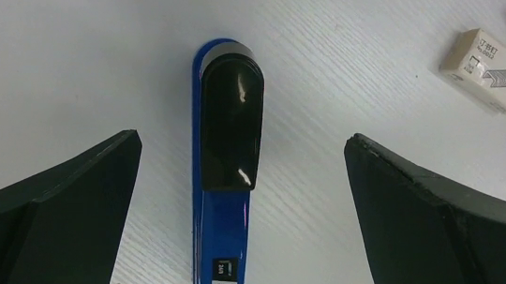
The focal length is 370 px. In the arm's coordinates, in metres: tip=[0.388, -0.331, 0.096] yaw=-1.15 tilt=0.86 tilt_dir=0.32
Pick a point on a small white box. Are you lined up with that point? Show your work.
Small white box: at (480, 65)
Spot straight below the gripper: (238, 140)
Gap right in the image ≈ 0.152 m
Gap up in the image ≈ 0.037 m
Image right, in the arm's axes = (cos(yaw), sin(yaw)) = (cos(-1.15), sin(-1.15)) = (0.408, -0.913)
Image up, in the arm's axes = (-sin(yaw), cos(yaw)) = (0.913, 0.408)
Move = gap right * image right + gap up * image up = 0.152 * (0.408, -0.913) + 0.037 * (0.913, 0.408) = (0.096, -0.124) m
Target = tip + move = (0.388, -0.331) + (0.096, -0.124) = (0.484, -0.455) m
Distance to move = sqrt(0.096^2 + (-0.124)^2) = 0.157 m
Lined up (within 0.02 m)? 0.157 >= 0.02, so no
